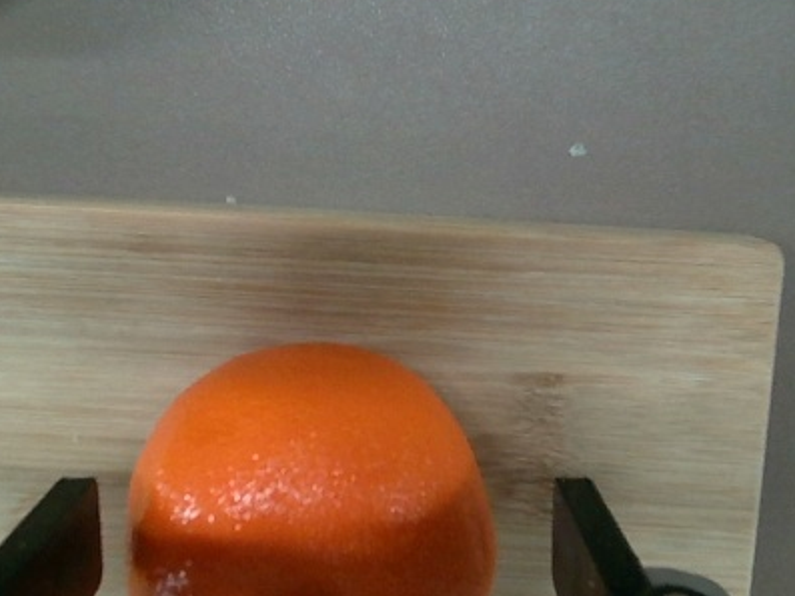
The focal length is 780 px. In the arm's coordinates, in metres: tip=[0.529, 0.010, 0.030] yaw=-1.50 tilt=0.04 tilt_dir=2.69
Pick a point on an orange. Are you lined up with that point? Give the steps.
Orange: pixel (315, 529)
Going straight down, the gripper lands at: (328, 495)
Gap right in the image ≈ 0.000 m
Gap up in the image ≈ 0.007 m (measured parallel to the ground, though from here the point appears below the landing spot)
Image right, in the arm's axes = (cos(yaw), sin(yaw)) = (cos(-1.50), sin(-1.50)) = (0.071, -0.997)
Image up, in the arm's axes = (-sin(yaw), cos(yaw)) = (0.997, 0.071)
Move = gap right * image right + gap up * image up = 0.000 * (0.071, -0.997) + 0.007 * (0.997, 0.071) = (0.007, 0.000) m
Target = tip + move = (0.529, 0.010) + (0.007, 0.000) = (0.536, 0.010) m
Distance to move = sqrt(0.007^2 + 0.000^2) = 0.007 m
Lined up (within 0.02 m)? 0.007 < 0.02, so yes
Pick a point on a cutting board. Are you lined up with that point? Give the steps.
Cutting board: pixel (31, 335)
Going straight down, the gripper lands at: (328, 495)
Gap right in the image ≈ -0.073 m
Gap up in the image ≈ 0.028 m
Image right, in the arm's axes = (cos(yaw), sin(yaw)) = (cos(-1.50), sin(-1.50)) = (0.071, -0.997)
Image up, in the arm's axes = (-sin(yaw), cos(yaw)) = (0.997, 0.071)
Move = gap right * image right + gap up * image up = -0.073 * (0.071, -0.997) + 0.028 * (0.997, 0.071) = (0.023, 0.075) m
Target = tip + move = (0.529, 0.010) + (0.023, 0.075) = (0.552, 0.085) m
Distance to move = sqrt(0.023^2 + 0.075^2) = 0.078 m
Lined up (within 0.02 m)? 0.078 >= 0.02, so no
